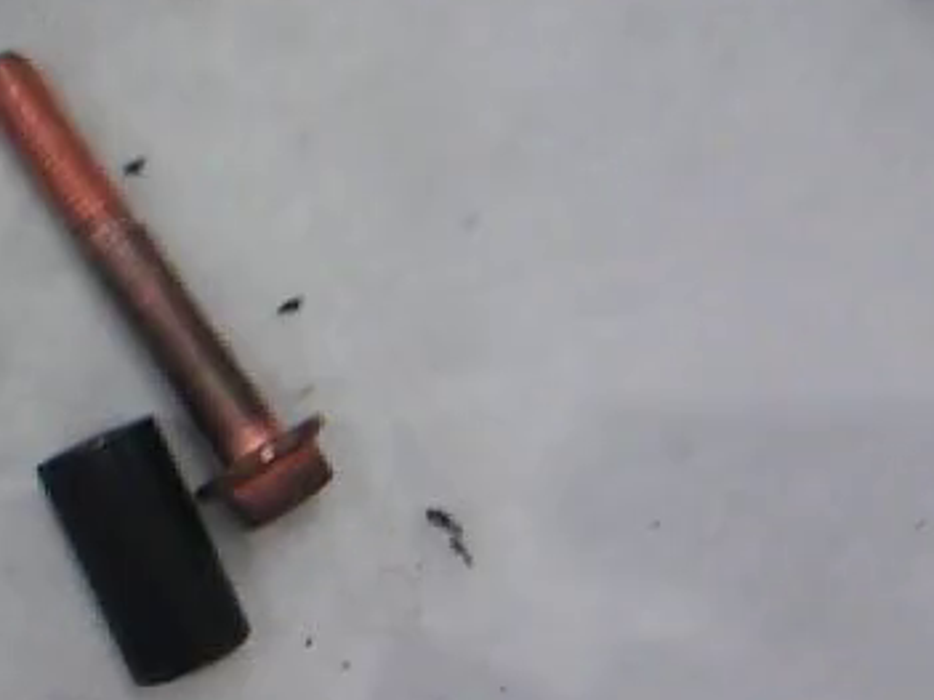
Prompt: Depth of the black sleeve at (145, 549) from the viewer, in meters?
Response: Roughly 0.18 m.

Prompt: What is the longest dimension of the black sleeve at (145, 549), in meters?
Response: It's about 0.03 m long.

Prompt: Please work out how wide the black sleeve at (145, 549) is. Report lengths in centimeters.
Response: 2 cm or so.

